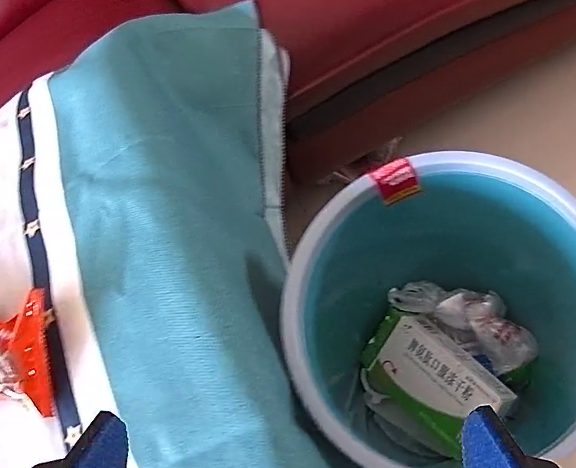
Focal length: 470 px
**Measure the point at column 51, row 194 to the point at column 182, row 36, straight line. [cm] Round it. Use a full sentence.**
The actual distance between the point at column 51, row 194 and the point at column 182, row 36 is close to 24 centimetres.

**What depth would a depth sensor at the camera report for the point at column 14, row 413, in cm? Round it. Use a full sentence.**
The camera's distance to the point at column 14, row 413 comes out to 27 centimetres.

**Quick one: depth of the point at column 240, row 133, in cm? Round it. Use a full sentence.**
In camera coordinates, the point at column 240, row 133 has a depth of 50 centimetres.

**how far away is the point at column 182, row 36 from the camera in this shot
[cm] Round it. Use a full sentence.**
The point at column 182, row 36 lies at roughly 49 centimetres from the camera.

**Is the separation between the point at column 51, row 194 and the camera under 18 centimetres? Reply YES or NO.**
NO.

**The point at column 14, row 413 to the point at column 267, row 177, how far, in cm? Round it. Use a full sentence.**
As the crow flies, the point at column 14, row 413 to the point at column 267, row 177 is 34 centimetres.

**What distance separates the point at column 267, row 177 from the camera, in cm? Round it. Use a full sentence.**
Along the camera's viewing axis, the point at column 267, row 177 is 51 centimetres out.

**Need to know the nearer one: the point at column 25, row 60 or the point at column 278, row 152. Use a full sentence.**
Between the point at column 25, row 60 and the point at column 278, row 152, the one more in the foreground is the point at column 278, row 152.

